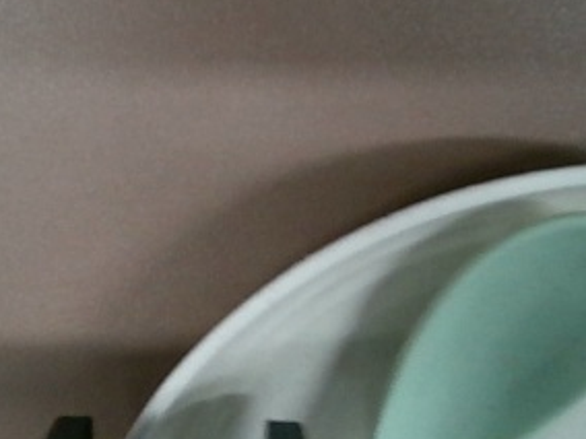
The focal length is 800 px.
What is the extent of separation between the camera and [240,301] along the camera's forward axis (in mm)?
167

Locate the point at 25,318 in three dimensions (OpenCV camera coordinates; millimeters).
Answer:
(-56, 21, 163)

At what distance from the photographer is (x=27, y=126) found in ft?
0.493

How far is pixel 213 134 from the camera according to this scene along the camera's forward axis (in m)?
0.154

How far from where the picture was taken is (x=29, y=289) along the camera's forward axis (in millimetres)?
161

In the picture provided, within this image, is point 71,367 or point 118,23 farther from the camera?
point 71,367

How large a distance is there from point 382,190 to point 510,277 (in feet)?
0.098

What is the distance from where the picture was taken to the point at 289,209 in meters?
0.161

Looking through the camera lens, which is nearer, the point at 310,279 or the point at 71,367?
the point at 310,279

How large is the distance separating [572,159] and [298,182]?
0.055 meters

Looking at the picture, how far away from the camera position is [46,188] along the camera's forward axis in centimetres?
15.5

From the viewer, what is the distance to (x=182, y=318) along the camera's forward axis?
167 mm

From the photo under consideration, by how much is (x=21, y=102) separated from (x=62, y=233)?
28mm

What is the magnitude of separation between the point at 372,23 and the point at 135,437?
0.088m

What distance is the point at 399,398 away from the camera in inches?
6.20

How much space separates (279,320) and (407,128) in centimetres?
4.5

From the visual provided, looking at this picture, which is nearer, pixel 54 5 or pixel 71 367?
pixel 54 5

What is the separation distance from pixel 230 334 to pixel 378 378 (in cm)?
4.3

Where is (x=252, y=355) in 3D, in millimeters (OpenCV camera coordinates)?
(-8, 27, 157)

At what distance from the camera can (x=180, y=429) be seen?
0.157m

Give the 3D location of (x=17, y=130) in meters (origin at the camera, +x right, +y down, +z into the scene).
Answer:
(-0.053, -0.017, 0.150)
